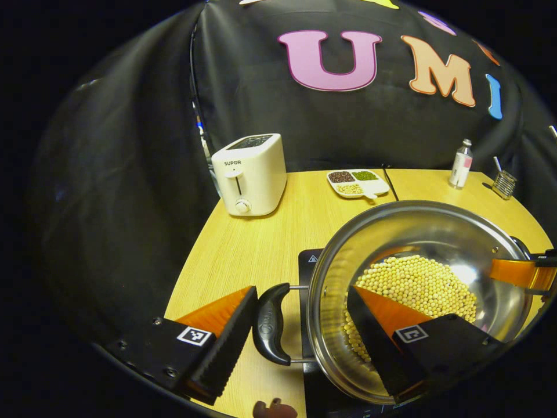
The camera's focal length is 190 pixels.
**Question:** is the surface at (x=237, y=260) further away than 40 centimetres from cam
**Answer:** no

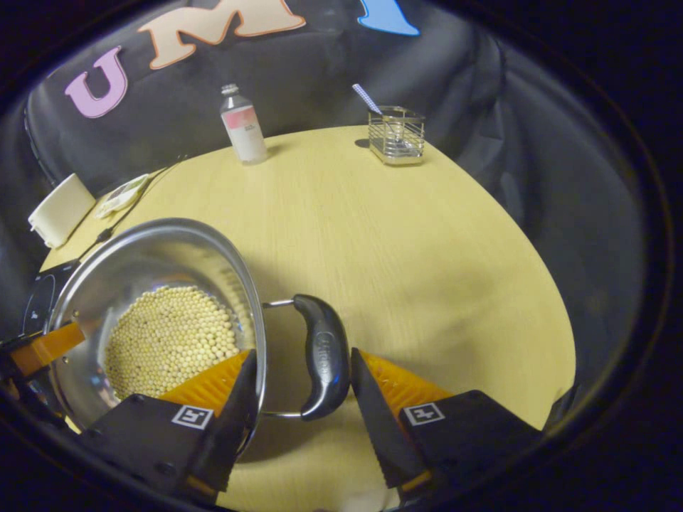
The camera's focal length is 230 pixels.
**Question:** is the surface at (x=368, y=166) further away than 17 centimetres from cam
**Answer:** yes

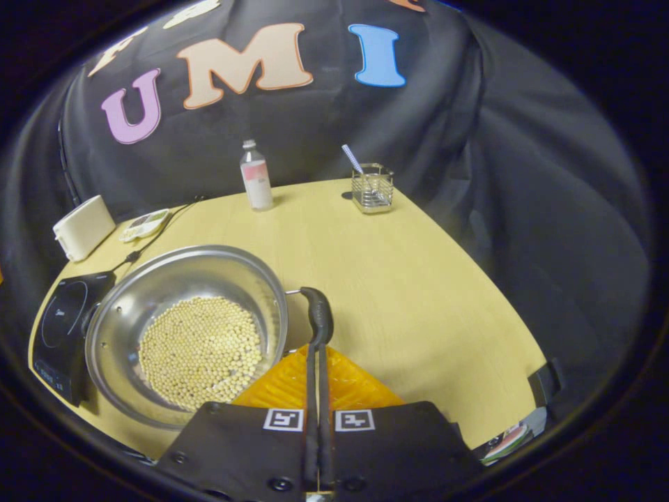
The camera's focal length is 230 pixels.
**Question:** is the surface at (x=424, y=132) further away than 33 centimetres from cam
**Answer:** yes

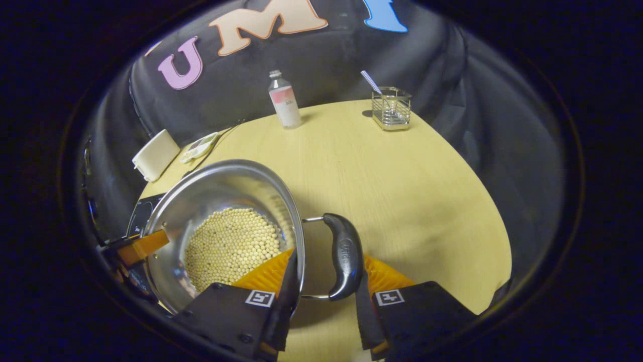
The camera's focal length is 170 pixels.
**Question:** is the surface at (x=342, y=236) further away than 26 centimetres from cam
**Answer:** no

